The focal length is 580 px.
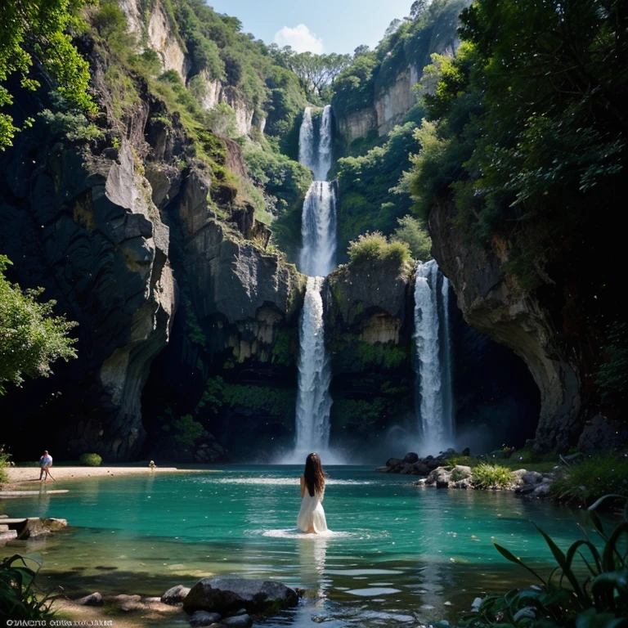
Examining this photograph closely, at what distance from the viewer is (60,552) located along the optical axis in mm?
7438

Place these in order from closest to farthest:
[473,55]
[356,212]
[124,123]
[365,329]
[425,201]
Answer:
1. [473,55]
2. [425,201]
3. [124,123]
4. [365,329]
5. [356,212]

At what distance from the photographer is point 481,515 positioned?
11.6 m

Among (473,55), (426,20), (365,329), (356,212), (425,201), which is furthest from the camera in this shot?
(426,20)

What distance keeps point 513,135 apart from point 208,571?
11186 millimetres

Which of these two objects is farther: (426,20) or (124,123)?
(426,20)

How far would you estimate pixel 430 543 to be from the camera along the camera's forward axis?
861cm

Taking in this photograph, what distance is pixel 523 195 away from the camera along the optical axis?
9.88 m

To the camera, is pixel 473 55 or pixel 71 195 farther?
pixel 71 195

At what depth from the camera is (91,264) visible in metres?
28.2

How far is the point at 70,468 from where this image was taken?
2378 centimetres

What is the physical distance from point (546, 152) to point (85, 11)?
106ft

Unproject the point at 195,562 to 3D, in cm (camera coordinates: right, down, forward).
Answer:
(-144, 302, 704)

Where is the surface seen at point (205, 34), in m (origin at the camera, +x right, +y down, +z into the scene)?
(-10.98, -28.29, 58.53)

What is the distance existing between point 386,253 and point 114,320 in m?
17.6

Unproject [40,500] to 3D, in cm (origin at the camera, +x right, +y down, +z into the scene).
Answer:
(-650, 444, 1372)

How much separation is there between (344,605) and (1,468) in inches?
630

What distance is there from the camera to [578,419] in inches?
805

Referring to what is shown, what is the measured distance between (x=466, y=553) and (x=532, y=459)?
15141 millimetres

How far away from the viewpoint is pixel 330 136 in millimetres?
65938

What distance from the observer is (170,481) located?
20797 millimetres

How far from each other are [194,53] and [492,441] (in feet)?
144
